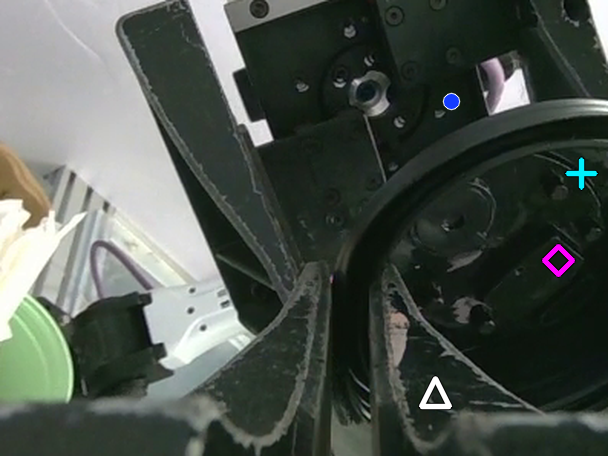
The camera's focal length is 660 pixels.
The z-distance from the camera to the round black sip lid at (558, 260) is 162 mm.
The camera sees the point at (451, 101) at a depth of 219 mm.
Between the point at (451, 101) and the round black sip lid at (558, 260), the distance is 78 mm.
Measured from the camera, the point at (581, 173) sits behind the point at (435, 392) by 74 mm.
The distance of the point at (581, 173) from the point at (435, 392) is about 95 mm.
